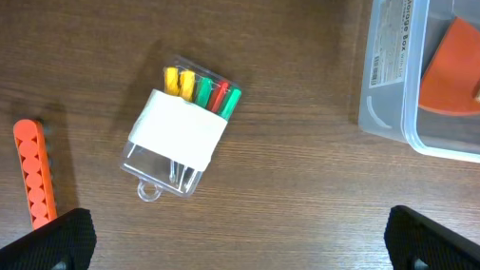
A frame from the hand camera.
**Question:** Suppose the image is cut down the middle and the two halves trade places. Would the orange scraper near [468, 88] then sit in the right-hand half?
**Answer:** no

**Question:** If only the left half of the picture were kept, would the orange scraper near [468, 88] be cropped out?
**Answer:** yes

